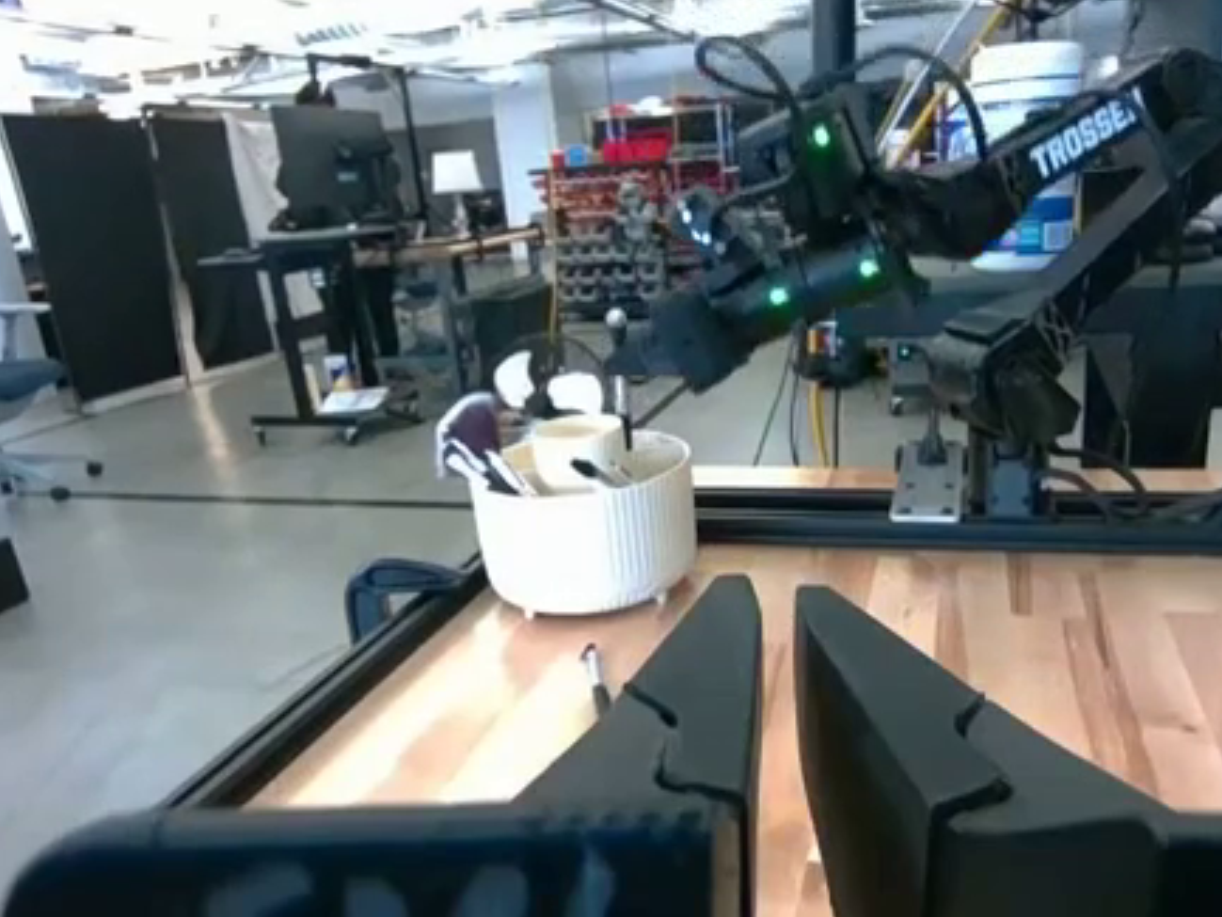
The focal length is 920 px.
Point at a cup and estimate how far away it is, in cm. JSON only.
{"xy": [571, 438], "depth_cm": 59.5}
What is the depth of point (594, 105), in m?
5.17
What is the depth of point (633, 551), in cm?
58.2
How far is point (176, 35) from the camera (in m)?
5.00
